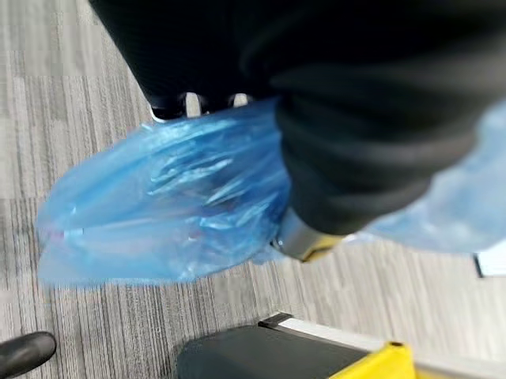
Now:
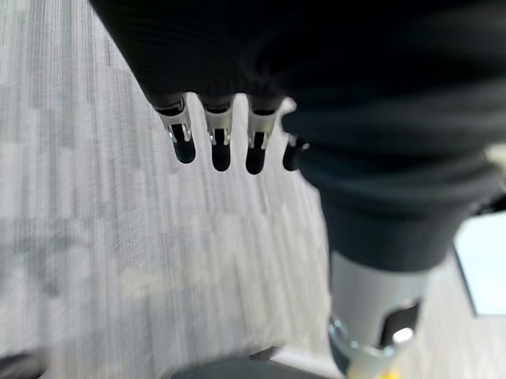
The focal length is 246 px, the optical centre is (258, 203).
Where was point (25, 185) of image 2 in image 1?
[20, 163]
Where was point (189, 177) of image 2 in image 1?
hidden
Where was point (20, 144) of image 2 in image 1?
[10, 119]
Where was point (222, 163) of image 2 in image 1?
moved
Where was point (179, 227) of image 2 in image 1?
hidden
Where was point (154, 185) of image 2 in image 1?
hidden
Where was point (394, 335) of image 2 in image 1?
moved
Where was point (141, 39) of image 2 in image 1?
on the gripper
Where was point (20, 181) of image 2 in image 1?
[14, 159]
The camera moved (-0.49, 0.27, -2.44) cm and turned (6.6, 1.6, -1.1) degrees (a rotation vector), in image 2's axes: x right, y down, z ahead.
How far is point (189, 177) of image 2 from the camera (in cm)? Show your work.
Same point in image 1: hidden, so can't triangulate
Estimated depth ≈ 65.2 cm
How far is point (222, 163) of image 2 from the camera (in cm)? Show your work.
Same point in image 1: it moved, so can't triangulate
Estimated depth ≈ 20.6 cm
